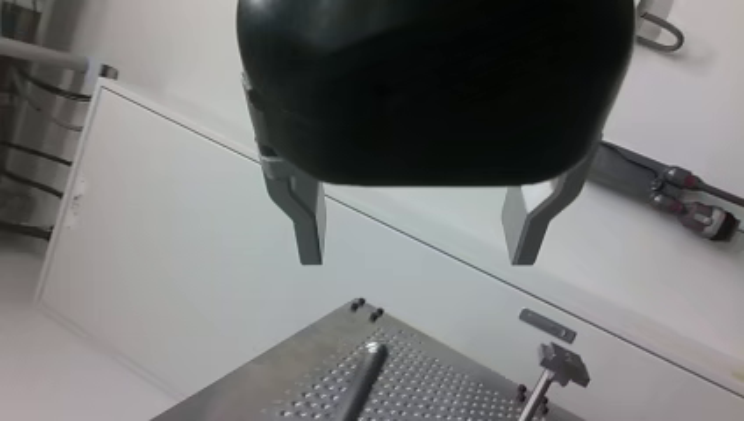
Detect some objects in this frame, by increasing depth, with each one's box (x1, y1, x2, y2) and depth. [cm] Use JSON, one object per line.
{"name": "dark metal rod", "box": [335, 342, 388, 421], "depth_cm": 24.8}
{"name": "silver metal clamp", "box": [519, 344, 590, 421], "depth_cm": 48.8}
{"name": "dark metal rod", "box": [700, 182, 744, 207], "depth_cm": 115.0}
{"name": "white cabinet", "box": [40, 84, 744, 421], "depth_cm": 140.0}
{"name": "dark metal rod", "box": [0, 221, 53, 240], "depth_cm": 177.8}

